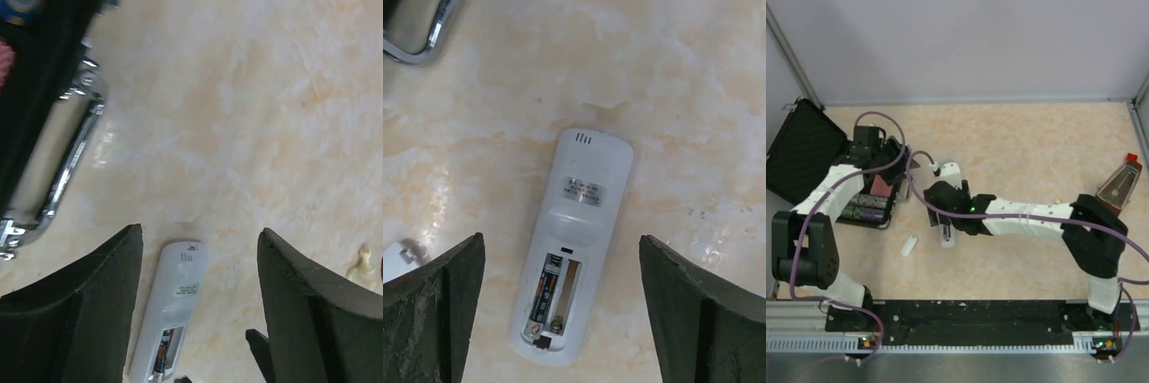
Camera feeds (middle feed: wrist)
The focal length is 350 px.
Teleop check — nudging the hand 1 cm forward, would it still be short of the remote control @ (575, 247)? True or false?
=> true
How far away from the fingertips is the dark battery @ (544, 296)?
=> about 6.5 cm
